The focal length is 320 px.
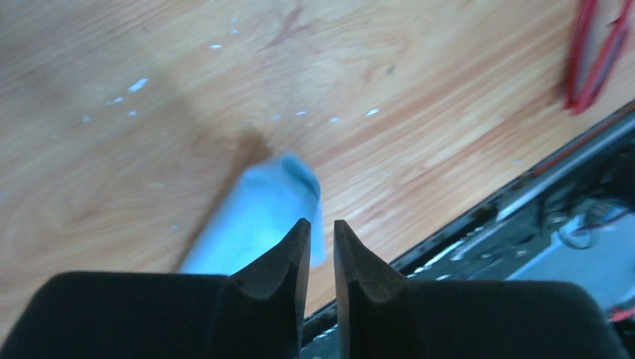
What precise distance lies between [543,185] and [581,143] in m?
0.053

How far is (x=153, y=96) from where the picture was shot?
5.76 inches

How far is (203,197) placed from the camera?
180 millimetres

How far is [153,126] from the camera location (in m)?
0.152

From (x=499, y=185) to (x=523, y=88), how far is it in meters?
0.087

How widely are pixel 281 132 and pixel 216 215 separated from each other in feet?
0.201

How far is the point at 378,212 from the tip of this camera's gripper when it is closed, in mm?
102

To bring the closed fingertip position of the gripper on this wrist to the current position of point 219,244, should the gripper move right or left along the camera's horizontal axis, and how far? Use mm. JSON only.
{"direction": "left", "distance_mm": 60}

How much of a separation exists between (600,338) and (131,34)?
0.542 feet

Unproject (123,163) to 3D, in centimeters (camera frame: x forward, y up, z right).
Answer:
(15.5, 0.9, -9.6)

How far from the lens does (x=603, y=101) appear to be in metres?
0.292

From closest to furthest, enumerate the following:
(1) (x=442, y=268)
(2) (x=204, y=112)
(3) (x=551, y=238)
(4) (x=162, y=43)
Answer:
(4) (x=162, y=43)
(2) (x=204, y=112)
(1) (x=442, y=268)
(3) (x=551, y=238)

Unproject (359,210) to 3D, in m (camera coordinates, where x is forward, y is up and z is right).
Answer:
(0.233, -0.020, 0.026)

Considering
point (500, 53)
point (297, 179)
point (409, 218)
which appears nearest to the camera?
point (297, 179)

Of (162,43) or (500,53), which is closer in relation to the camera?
(162,43)

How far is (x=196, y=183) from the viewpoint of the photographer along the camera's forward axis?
17.4 centimetres

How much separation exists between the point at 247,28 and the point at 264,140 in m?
0.056

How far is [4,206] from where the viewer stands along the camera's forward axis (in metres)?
0.143

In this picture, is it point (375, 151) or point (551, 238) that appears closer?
point (375, 151)

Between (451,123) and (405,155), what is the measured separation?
0.135ft

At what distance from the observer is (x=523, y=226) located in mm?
343

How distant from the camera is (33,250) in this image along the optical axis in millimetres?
157

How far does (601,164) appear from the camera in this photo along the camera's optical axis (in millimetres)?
338

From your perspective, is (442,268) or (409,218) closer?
(409,218)

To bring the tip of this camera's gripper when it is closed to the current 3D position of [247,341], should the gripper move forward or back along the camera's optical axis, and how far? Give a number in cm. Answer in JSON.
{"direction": "back", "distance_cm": 11.2}

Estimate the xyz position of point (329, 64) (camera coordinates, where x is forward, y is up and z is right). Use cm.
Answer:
(17.3, 6.3, 0.4)

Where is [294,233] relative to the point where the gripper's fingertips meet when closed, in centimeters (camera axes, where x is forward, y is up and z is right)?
(-3.1, 0.0, -1.0)
